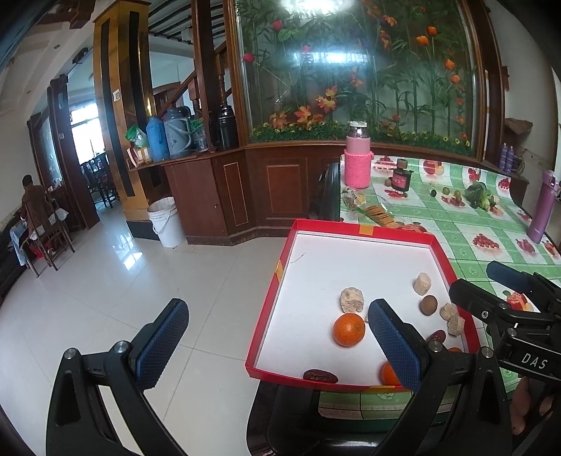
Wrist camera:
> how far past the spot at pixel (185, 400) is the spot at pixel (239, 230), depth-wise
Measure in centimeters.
96.0 centimeters
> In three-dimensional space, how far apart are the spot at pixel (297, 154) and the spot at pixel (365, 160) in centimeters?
88.8 centimeters
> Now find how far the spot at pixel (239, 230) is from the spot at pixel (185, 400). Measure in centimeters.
124.6 centimeters
